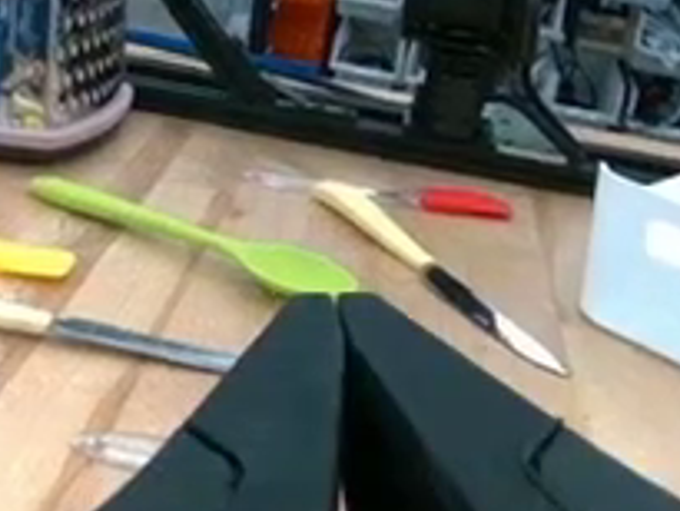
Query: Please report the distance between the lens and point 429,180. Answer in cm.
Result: 74.2 cm or so.
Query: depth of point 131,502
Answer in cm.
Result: Maybe 6.5 cm.
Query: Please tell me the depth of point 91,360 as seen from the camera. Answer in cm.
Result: It's roughly 45.3 cm from the lens.
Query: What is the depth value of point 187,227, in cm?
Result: Somewhere near 57.3 cm.
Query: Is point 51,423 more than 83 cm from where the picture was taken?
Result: No
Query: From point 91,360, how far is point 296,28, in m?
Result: About 2.376 m apart.
